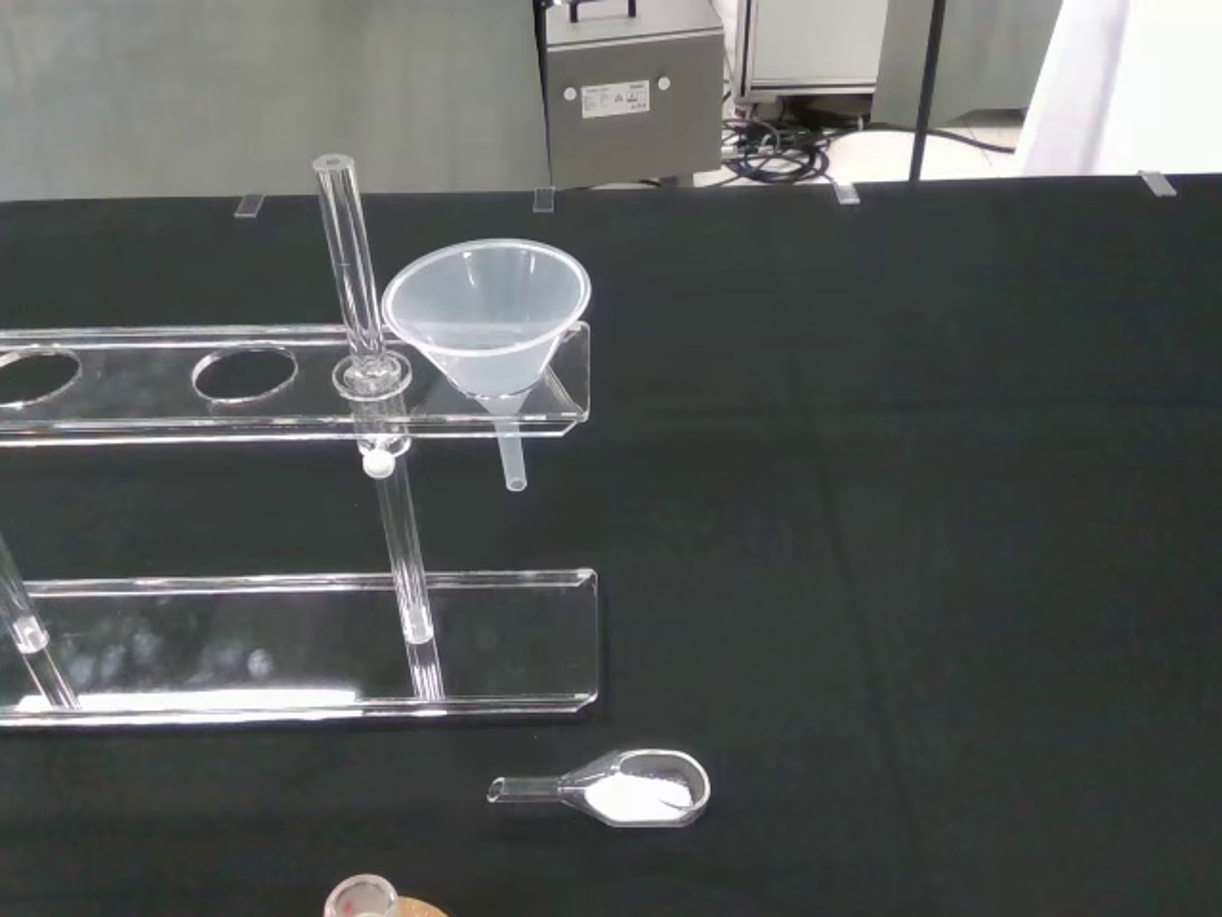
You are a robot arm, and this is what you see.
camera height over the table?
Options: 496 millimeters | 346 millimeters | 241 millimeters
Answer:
496 millimeters
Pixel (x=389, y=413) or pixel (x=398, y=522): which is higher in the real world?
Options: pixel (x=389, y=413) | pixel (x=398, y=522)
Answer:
pixel (x=389, y=413)
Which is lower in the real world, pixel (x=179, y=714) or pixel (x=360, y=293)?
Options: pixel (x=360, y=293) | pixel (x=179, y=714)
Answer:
pixel (x=179, y=714)
